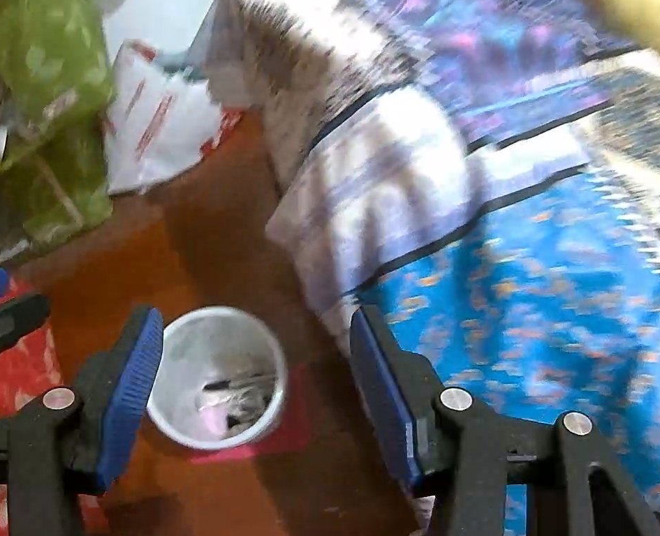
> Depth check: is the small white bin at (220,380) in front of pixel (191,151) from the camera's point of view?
Yes
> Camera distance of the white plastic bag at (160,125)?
79.5 cm.
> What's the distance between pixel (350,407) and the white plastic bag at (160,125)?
Looks like 65.1 cm.
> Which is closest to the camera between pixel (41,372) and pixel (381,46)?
Pixel (381,46), I think.
